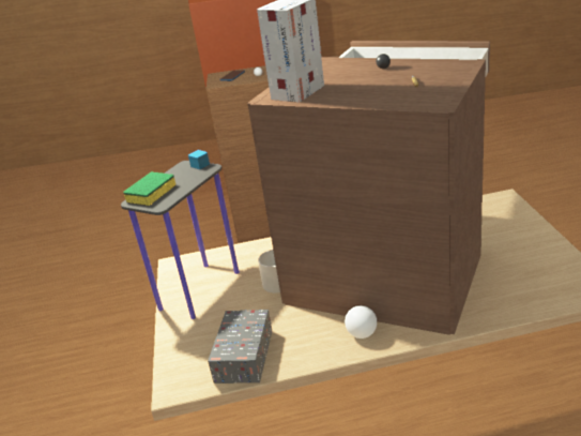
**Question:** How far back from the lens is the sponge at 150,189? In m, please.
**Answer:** 1.32 meters

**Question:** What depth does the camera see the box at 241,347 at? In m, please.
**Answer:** 1.24 meters

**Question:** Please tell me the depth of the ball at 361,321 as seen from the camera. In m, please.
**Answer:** 1.26 meters

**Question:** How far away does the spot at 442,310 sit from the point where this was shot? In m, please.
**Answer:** 1.25 meters

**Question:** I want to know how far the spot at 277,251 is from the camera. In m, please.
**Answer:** 1.36 meters

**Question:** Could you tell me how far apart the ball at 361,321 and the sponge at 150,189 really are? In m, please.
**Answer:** 0.52 meters

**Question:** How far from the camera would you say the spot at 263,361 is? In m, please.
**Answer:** 1.27 meters

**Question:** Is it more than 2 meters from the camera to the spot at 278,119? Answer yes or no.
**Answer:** no

